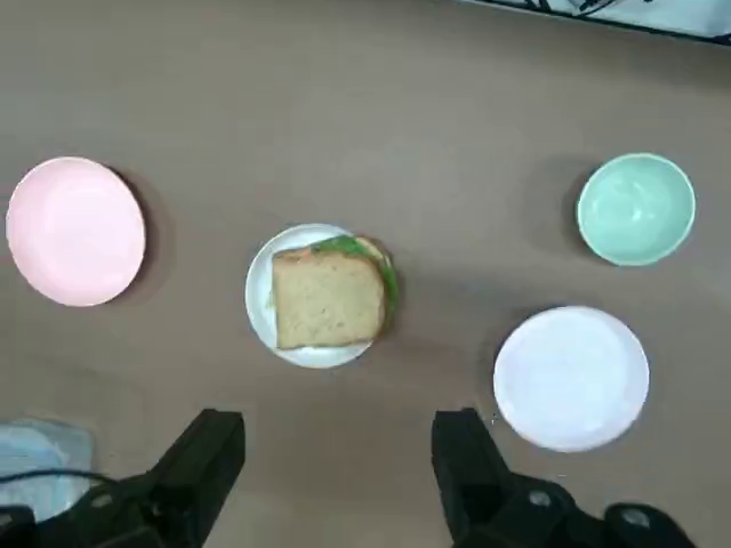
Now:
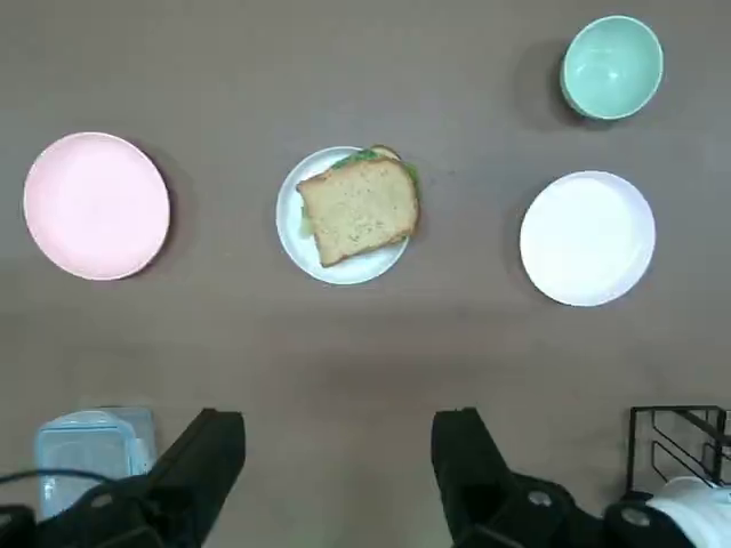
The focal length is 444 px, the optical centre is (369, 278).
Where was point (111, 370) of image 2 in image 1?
[63, 389]
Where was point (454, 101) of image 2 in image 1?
[457, 201]
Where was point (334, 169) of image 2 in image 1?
[311, 250]
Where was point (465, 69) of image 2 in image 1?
[477, 170]
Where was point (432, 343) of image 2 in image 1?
[382, 444]
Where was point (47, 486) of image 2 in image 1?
out of view
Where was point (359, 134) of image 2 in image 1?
[349, 216]
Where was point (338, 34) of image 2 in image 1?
[350, 108]
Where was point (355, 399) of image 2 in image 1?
[292, 479]
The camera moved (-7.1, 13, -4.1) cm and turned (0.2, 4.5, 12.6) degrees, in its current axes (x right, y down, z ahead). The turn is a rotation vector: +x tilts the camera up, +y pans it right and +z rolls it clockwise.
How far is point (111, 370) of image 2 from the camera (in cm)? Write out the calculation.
Match in image 1: (63, 389)
Lens distortion: small
Without the rotation = (63, 389) rotated by (-0.2, -4.5, -12.6) degrees = (43, 469)
Parallax in y = 469 - 370 = 99 px
Pixels from centre = 469 - 278 = 191 px
Depth = (focal length * move down - pixels from centre * move ahead) / parallax = (444 * 13 - 191 * (-4.1)) / 99 = (5772 - (-783.1)) / 99 = 6555.1 / 99 = 66.2 cm
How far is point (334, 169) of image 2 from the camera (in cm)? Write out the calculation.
Match in image 1: (311, 250)
Lens distortion: small
Without the rotation = (311, 250) rotated by (-0.2, -4.5, -12.6) degrees = (271, 269)
Parallax in y = 269 - 169 = 100 px
Pixels from centre = 269 - 278 = -9 px
Depth = (focal length * move down - pixels from centre * move ahead) / parallax = (444 * 13 - (-9) * (-4.1)) / 100 = (5772 - 36.9) / 100 = 5735.1 / 100 = 57.4 cm
